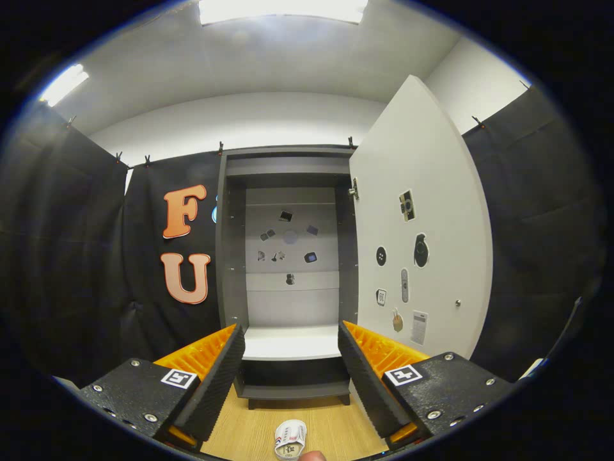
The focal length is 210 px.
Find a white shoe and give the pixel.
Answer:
(290, 438)

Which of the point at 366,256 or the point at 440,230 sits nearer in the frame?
the point at 440,230

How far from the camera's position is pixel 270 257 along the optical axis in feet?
2.491

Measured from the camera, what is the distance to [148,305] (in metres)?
0.796

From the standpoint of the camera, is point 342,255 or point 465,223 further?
point 342,255

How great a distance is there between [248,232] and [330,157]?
0.434 meters

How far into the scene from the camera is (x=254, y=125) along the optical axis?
1163mm

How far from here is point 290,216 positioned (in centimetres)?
80.3

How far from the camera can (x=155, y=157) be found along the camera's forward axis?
1014 mm

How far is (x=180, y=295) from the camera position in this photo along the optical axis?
0.845 meters

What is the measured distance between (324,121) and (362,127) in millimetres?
271

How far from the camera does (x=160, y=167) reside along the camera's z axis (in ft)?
3.159

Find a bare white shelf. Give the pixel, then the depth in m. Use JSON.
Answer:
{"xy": [290, 344], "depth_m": 0.539}

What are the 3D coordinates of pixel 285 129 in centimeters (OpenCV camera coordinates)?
(-12.4, -73.5, 118.3)

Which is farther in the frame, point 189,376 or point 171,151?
point 171,151

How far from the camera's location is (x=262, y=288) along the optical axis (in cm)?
72.9

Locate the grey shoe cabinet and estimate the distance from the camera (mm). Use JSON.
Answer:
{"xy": [290, 269], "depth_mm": 756}

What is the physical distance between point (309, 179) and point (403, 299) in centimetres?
48.4

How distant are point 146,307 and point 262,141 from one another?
1269mm

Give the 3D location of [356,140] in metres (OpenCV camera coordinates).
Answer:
(0.331, -0.674, 1.231)

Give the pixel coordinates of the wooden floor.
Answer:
(254, 428)

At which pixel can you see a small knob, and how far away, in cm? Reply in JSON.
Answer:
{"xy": [457, 303], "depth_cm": 18.1}
